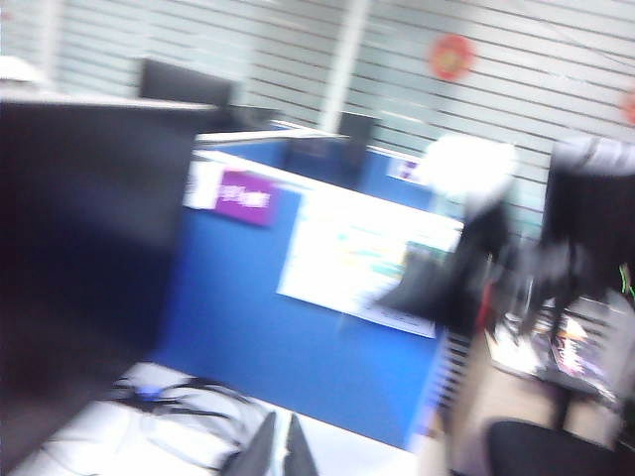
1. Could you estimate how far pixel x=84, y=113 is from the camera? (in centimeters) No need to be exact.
Estimated at 37 centimetres.
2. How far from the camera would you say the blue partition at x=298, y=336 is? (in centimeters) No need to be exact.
85 centimetres.
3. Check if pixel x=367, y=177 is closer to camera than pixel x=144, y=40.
yes
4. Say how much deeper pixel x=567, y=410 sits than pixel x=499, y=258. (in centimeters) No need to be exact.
Approximately 122 centimetres.
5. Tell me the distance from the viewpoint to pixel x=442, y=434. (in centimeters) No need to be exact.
Depth: 197 centimetres.
